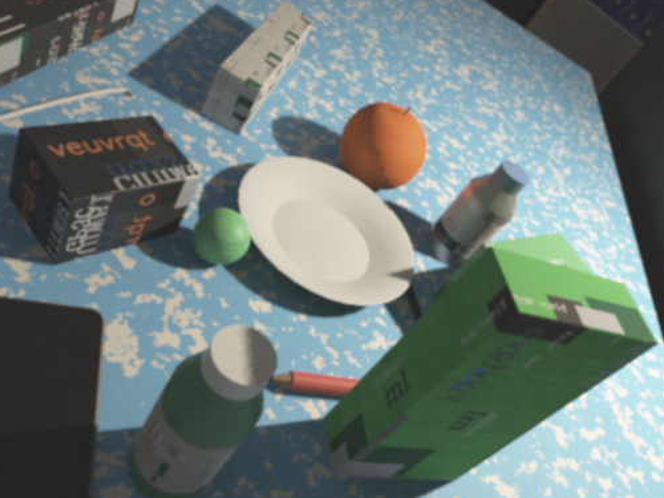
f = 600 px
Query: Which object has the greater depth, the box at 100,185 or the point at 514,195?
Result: point at 514,195
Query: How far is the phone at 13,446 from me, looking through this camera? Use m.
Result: 0.286
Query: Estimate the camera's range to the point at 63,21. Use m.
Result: 0.477
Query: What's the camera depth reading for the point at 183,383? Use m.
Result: 0.261
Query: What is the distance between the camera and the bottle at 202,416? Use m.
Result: 0.255
